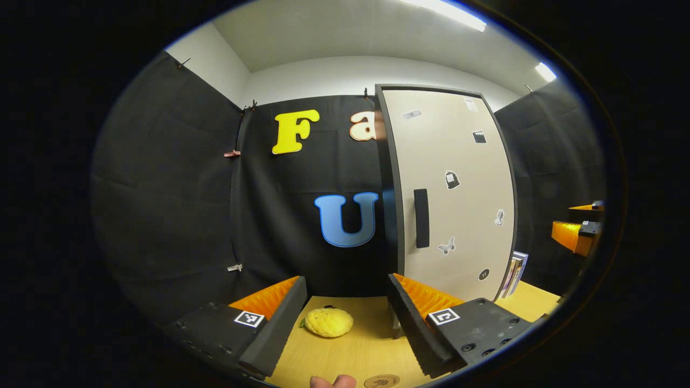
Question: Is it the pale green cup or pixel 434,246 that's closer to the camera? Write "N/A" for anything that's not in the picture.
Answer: N/A

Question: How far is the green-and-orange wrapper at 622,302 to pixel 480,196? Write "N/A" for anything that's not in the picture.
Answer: N/A

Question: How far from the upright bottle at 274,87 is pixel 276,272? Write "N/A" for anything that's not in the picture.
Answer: N/A

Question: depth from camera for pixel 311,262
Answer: Around 83.6 centimetres

